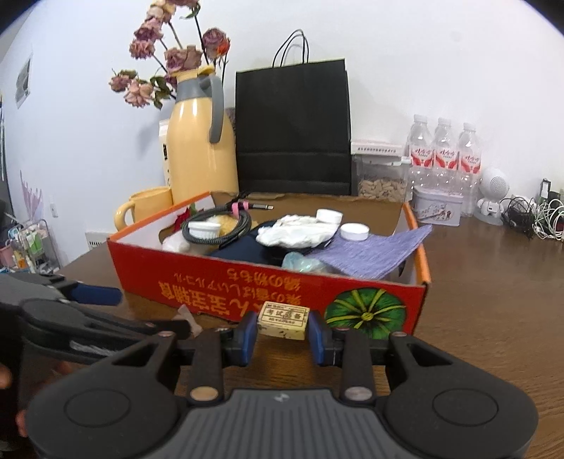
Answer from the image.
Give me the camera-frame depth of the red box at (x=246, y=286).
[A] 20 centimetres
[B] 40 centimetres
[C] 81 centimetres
A
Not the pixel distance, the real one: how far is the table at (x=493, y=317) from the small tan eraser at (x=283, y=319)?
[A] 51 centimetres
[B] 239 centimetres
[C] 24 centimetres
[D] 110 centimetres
C
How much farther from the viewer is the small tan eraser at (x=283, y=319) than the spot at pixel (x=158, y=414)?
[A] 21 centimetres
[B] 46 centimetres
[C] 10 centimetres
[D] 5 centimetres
C
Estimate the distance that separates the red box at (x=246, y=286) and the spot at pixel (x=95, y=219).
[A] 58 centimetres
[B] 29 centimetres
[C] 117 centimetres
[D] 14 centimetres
C
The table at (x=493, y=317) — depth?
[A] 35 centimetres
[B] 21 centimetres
B
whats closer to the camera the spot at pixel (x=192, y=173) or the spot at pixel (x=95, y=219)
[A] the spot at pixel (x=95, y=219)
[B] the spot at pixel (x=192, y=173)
B
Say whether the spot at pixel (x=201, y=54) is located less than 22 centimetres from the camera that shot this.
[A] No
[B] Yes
A
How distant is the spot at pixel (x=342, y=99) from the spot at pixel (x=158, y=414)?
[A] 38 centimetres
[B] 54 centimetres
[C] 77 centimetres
B
